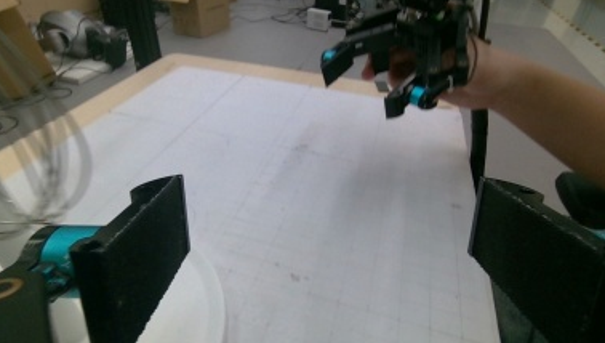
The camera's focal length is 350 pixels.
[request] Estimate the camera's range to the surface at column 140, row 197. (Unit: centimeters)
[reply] Roughly 8.0 centimeters
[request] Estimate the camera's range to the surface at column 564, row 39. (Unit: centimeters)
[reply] Roughly 307.2 centimeters
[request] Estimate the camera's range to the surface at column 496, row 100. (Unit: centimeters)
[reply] Roughly 36.7 centimeters
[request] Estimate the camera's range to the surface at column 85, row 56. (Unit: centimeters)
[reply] Roughly 210.2 centimeters
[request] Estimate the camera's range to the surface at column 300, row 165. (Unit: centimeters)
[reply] Roughly 42.1 centimeters
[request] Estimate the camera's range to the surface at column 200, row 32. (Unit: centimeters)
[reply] Roughly 260.1 centimeters
